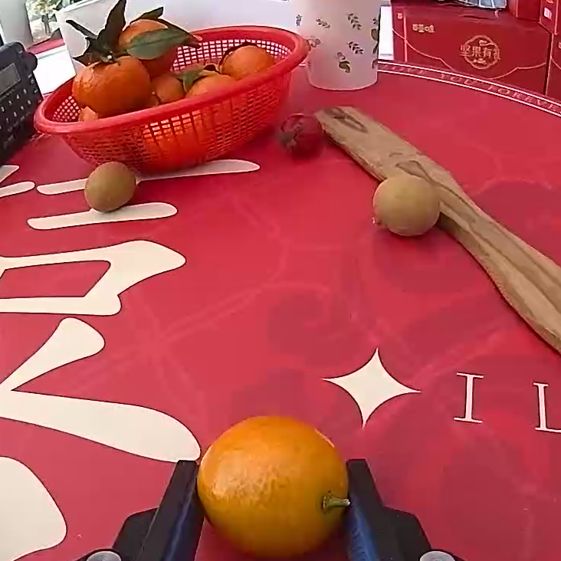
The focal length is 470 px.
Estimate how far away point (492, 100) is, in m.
0.274
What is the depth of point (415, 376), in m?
0.149
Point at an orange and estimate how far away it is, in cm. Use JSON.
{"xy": [273, 479], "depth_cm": 10.0}
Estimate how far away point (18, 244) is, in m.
0.236
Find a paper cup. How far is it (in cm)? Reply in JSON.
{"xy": [336, 5], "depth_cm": 24.4}
